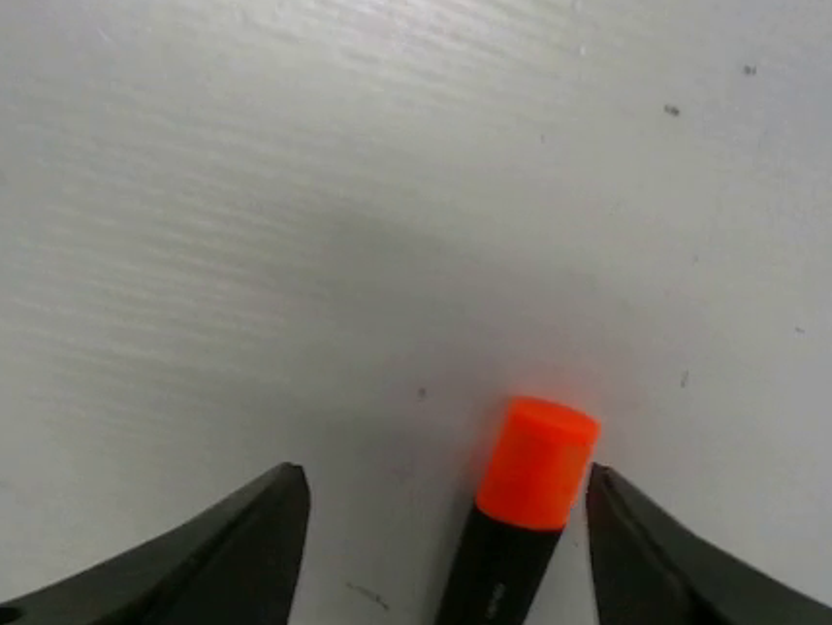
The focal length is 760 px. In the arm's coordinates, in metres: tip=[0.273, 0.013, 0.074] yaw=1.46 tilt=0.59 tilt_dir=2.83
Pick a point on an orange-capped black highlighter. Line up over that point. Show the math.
Orange-capped black highlighter: at (507, 559)
Spot straight below the gripper: (426, 386)
Error right in the image ≈ 0.020 m
Error up in the image ≈ -0.048 m
Image right, in the arm's axes = (cos(yaw), sin(yaw)) = (cos(1.46), sin(1.46)) = (0.111, 0.994)
Image up, in the arm's axes = (-sin(yaw), cos(yaw)) = (-0.994, 0.111)
Move = error right × image right + error up × image up = 0.020 × (0.111, 0.994) + (-0.048) × (-0.994, 0.111) = (0.050, 0.015) m
New position = tip + move = (0.273, 0.013) + (0.050, 0.015) = (0.323, 0.028) m
Distance to move = √(0.050² + 0.015²) = 0.052 m
Already lined up (within 0.02 m)? 0.052 ≥ 0.02, so no
